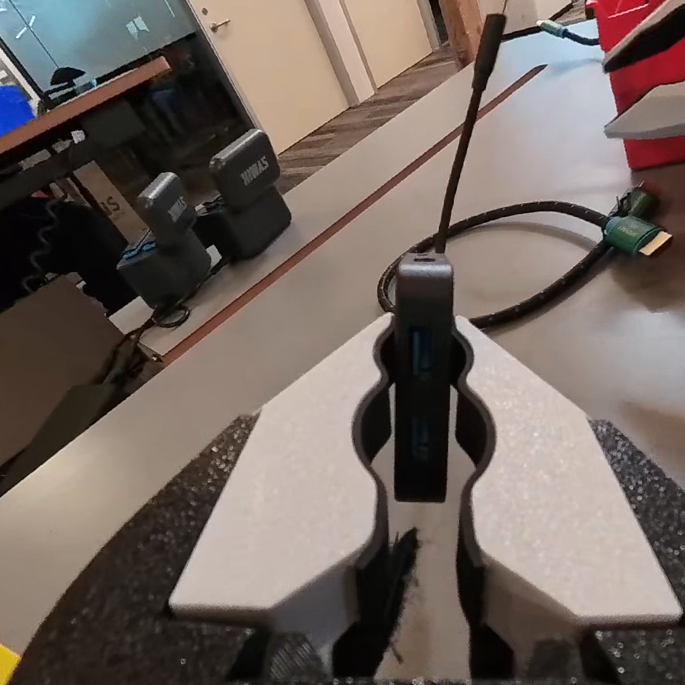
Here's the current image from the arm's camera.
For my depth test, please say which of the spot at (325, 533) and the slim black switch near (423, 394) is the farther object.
the slim black switch near (423, 394)
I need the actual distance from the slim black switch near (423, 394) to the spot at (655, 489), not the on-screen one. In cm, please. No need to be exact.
5 centimeters
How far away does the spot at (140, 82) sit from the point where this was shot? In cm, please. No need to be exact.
152 centimeters
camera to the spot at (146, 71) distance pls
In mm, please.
1521 millimeters
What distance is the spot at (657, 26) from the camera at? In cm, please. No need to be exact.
20 centimeters
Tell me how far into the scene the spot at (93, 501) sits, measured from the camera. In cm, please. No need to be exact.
30 centimeters
